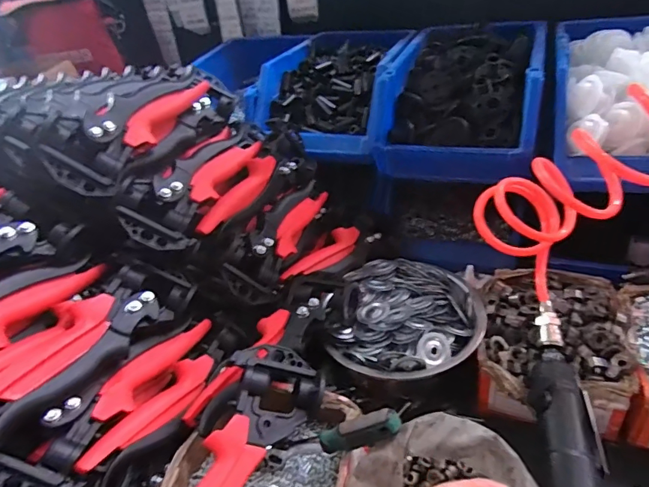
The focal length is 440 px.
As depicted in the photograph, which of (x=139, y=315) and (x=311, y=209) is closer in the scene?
(x=139, y=315)

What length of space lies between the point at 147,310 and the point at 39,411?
111 mm

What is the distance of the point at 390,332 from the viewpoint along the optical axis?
449mm

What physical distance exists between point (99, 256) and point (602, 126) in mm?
555

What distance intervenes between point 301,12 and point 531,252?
2.382 ft

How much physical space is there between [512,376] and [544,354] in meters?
0.04

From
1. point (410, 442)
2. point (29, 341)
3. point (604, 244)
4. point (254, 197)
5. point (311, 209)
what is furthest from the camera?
point (604, 244)

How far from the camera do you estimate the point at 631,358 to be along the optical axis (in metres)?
0.38

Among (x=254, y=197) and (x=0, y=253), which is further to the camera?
(x=254, y=197)

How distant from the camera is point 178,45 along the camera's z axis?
1043 millimetres

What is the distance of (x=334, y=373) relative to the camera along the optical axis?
503 mm

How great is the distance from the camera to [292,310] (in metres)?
0.46

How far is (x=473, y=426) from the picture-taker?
32.9cm

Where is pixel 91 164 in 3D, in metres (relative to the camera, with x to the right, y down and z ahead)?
(-0.226, -0.077, 0.438)

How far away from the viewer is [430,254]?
2.068 ft

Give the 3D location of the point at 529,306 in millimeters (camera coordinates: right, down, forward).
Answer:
(222, 69, 461)

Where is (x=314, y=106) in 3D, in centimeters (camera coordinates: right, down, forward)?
(-1.5, -21.2, 67.9)

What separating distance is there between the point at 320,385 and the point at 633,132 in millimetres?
429

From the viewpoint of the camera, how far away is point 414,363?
1.401ft

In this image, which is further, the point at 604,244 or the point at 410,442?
the point at 604,244

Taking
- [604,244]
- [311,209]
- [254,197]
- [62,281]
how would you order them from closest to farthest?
[62,281]
[254,197]
[311,209]
[604,244]

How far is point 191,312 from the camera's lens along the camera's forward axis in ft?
1.56

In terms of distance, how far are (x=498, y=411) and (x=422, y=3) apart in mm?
909
